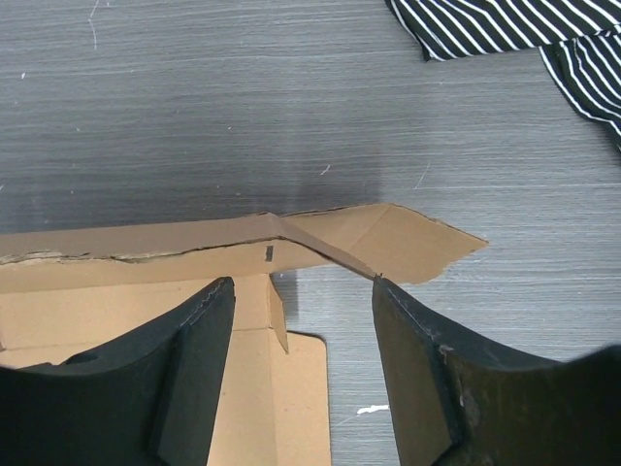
If we only count the gripper's forward direction, how far is the cardboard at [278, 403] from the fingertips? -> 3.8 centimeters.
Where is the striped cloth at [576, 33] left-right relative to the gripper fingers, and how far? -> Right 23.7 centimeters.
Is the target, the cardboard, left or right of where the fingers are? -> Left.
